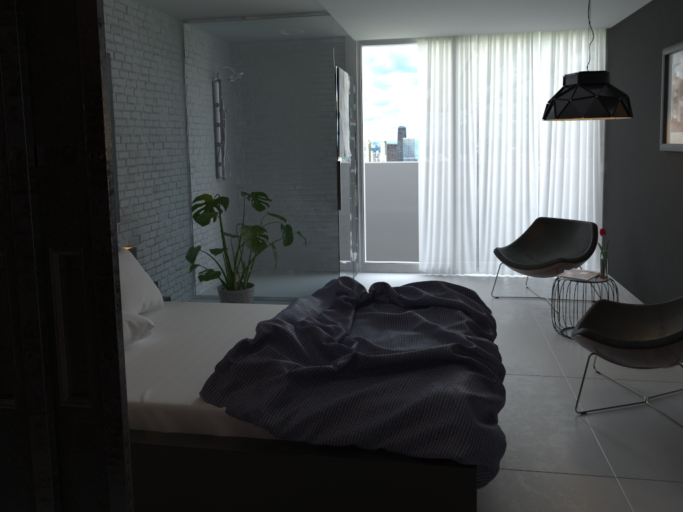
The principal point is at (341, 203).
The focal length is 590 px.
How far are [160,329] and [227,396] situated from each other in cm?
109

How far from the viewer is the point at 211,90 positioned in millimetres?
5336

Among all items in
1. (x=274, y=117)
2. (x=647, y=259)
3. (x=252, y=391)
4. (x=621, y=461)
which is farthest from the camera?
(x=274, y=117)

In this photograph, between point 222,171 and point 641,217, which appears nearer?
point 641,217

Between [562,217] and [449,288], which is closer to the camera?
[449,288]

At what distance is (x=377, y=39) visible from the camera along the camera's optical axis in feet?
19.8

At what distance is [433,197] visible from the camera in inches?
245

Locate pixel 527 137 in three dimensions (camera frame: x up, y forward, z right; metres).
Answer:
(0.66, 5.95, 1.88)

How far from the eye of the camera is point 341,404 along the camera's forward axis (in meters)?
2.18

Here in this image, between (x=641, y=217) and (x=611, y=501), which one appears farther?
(x=641, y=217)

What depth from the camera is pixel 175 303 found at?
12.3 ft

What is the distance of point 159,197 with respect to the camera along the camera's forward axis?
193 inches

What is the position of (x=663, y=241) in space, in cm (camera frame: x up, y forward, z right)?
(-28, 430, 235)

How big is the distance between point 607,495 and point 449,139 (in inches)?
165

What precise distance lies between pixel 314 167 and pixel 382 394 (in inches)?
127

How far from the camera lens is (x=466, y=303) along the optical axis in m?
3.17

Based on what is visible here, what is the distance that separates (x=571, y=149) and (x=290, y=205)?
2.93 metres

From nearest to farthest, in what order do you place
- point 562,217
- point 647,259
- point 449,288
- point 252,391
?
1. point 252,391
2. point 449,288
3. point 647,259
4. point 562,217

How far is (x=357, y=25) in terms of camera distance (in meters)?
5.31

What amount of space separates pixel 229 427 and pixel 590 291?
4.26 meters

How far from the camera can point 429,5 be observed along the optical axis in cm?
455

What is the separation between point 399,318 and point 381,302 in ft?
1.20

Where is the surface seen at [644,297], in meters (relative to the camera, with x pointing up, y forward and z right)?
(-0.75, 4.71, 2.43)
